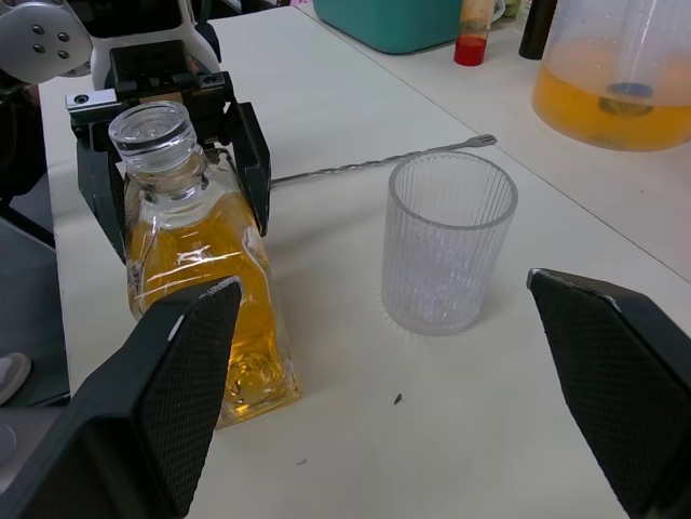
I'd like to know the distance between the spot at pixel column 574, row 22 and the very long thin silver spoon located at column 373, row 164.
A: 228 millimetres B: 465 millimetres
A
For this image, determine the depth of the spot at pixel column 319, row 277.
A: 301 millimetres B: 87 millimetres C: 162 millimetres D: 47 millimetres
A
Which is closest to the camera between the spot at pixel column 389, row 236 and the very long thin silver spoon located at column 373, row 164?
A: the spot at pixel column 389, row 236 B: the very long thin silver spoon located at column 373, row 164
A
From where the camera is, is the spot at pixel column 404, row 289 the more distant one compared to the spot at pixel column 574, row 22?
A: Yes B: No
B
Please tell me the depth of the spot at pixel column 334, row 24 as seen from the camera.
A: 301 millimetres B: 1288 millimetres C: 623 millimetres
C
